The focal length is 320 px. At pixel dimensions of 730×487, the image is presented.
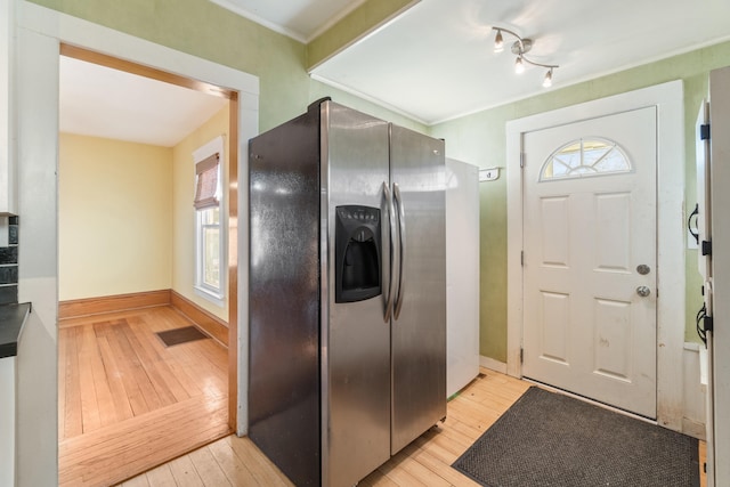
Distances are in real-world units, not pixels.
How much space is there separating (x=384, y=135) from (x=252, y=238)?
960 mm

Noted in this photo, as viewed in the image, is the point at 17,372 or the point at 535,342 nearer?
the point at 17,372

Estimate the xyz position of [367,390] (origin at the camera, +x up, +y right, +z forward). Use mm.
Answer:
(-704, 14, 1520)

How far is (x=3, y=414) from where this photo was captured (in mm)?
931

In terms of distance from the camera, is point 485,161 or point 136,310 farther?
point 136,310

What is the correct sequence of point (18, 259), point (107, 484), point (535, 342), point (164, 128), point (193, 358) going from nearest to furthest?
point (18, 259) → point (107, 484) → point (535, 342) → point (193, 358) → point (164, 128)

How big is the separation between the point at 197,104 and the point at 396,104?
1995 mm

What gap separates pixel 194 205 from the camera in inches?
156

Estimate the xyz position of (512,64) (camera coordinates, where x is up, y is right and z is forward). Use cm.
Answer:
(120, 99, 212)

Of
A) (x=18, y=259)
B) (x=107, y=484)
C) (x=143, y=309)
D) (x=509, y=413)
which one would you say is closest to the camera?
(x=18, y=259)

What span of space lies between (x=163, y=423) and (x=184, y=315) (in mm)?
2661

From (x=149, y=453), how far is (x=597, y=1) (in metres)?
3.30

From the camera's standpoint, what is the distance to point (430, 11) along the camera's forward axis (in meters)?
1.61

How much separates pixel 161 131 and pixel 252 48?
2.92 meters

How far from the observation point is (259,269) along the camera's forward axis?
180 centimetres

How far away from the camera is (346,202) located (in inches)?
55.8

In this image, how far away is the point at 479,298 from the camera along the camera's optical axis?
9.31 ft

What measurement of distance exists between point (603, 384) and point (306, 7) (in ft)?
10.3

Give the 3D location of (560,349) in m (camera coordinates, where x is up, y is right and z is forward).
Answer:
(-0.82, 1.52, 2.46)

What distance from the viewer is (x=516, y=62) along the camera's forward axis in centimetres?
204

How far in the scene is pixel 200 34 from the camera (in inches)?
67.2

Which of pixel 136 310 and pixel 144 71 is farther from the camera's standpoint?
pixel 136 310

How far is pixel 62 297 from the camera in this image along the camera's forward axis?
4.20 meters
